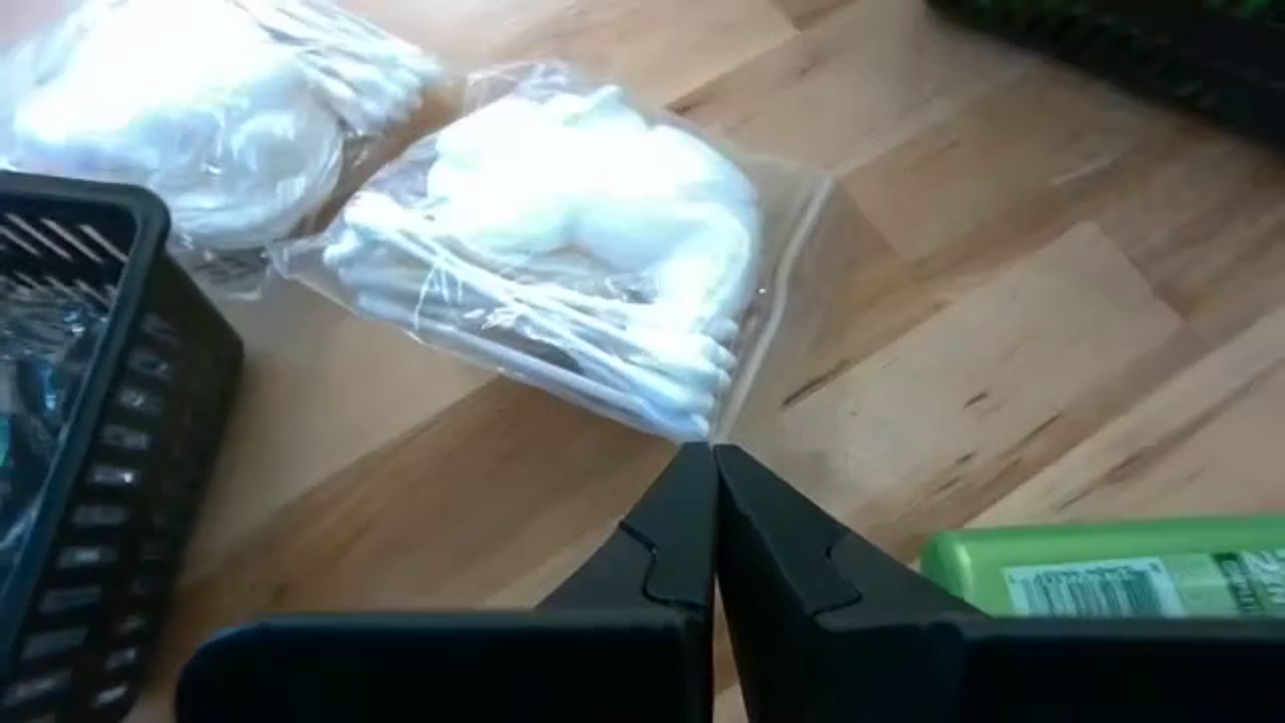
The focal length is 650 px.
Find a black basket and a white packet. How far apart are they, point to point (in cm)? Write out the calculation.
Black basket: at (83, 229), depth: about 12.1 cm
White packet: at (573, 242), depth: about 14.2 cm
Gap in the image plane: about 9.0 cm
Depth gap = 14.2 - 12.1 = 2.1 cm
Total distance = sqrt(gap in the image plane^2 + depth gap^2) = sqrt(9.0^2 + 2.1^2) = 9.2 cm
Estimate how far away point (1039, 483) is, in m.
0.152
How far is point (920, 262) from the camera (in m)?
0.166
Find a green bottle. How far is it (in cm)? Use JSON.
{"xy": [1167, 569], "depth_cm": 12.3}
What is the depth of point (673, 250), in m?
0.143
